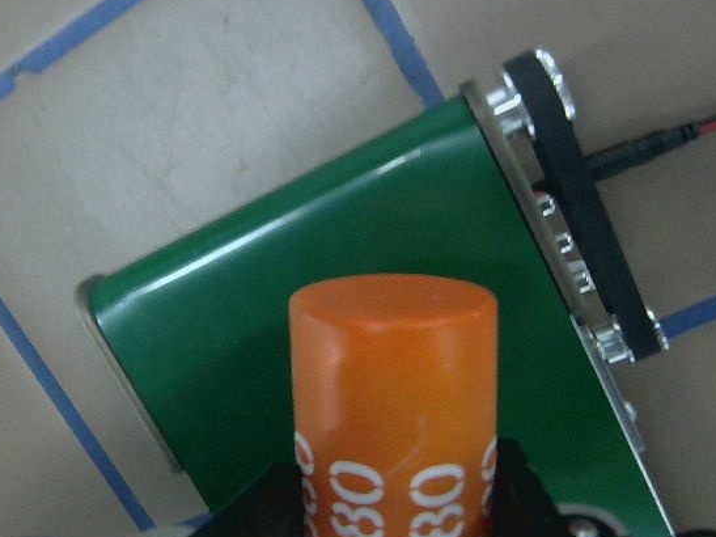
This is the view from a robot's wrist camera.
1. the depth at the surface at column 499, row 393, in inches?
About 8.1 in
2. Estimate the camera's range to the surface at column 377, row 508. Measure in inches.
About 5.1 in
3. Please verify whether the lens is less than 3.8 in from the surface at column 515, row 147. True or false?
False
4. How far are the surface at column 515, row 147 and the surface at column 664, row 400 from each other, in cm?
About 14.8 cm
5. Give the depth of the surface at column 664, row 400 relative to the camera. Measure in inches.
About 10.6 in
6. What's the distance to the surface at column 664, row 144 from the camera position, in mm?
About 234 mm
